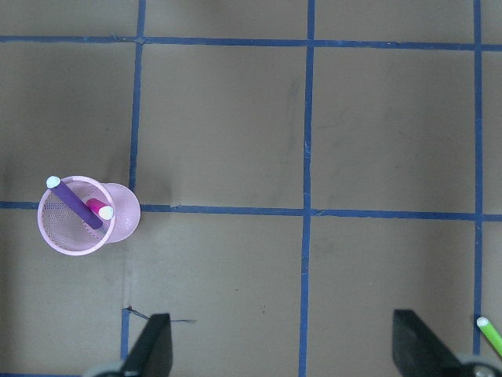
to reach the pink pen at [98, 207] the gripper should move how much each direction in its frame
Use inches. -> 7.8 left, 0.1 up and 11.0 forward
